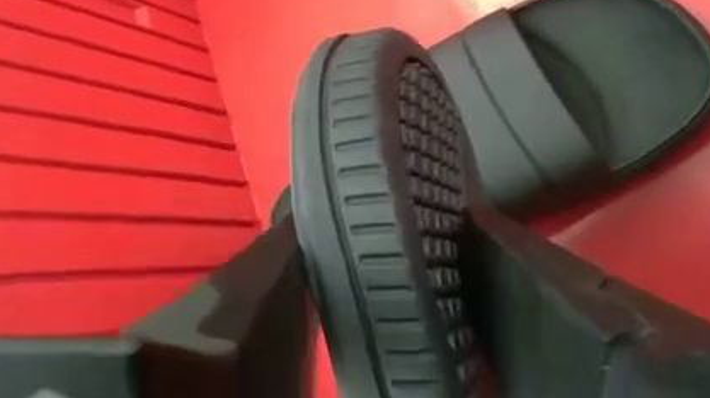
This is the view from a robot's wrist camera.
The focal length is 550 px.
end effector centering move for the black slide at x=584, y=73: 3.7 in to the right and 0.0 in up.
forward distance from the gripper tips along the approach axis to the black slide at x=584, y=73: 5.4 in.
